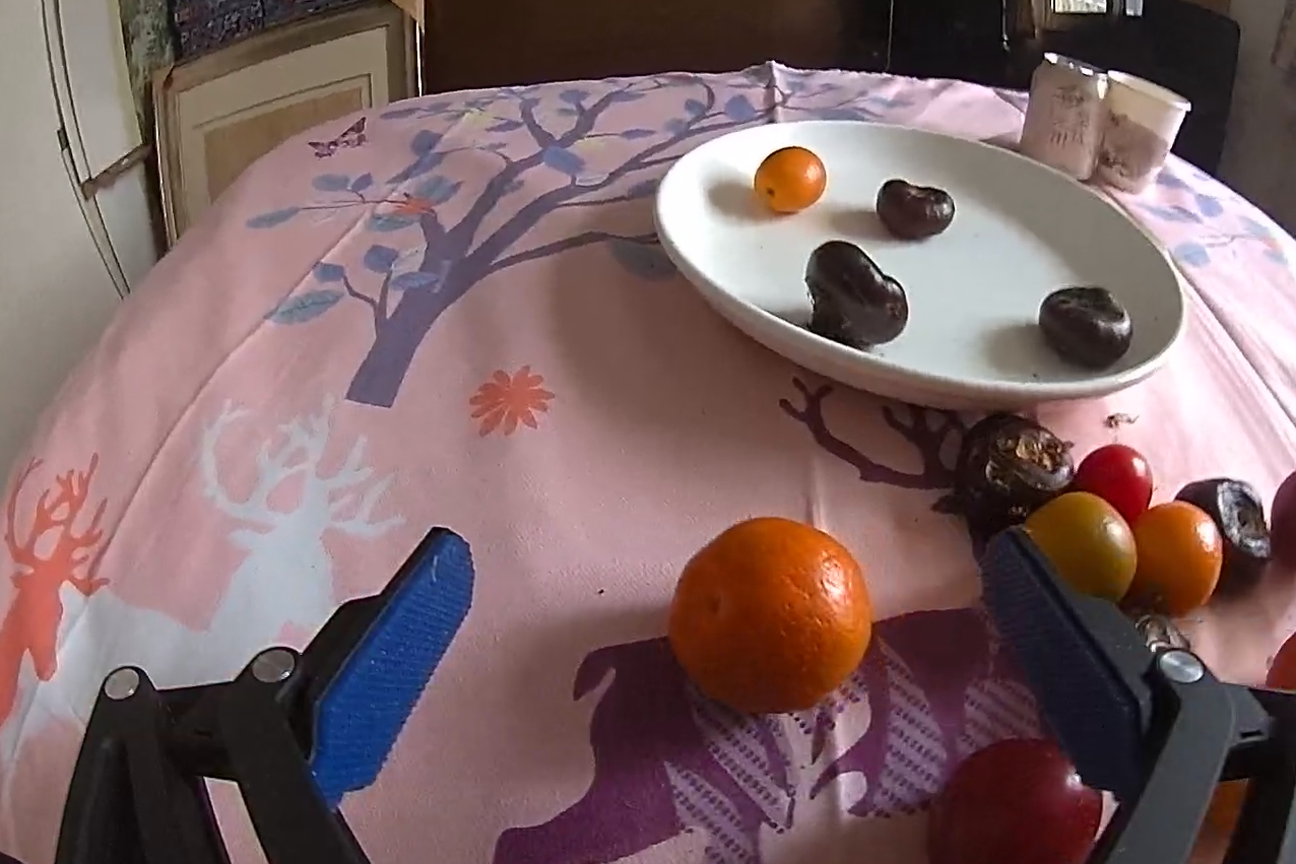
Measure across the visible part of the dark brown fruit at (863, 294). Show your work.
True span ~ 3.4 cm
Endpoints: (810, 294), (905, 294)
Span in pixels = 905 - 810 = 95 px
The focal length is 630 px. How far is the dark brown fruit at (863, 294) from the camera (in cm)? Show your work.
Depth = focal length * true span / span in pixels = 630 * 3.4 / 95 = 22.5 cm
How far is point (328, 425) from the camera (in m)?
0.202
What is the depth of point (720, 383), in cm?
22.8
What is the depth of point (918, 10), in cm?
97.0
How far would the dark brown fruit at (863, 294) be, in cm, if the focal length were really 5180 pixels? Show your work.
Depth = focal length * true span / span in pixels = 5180 * 3.4 / 95 = 185.4 cm
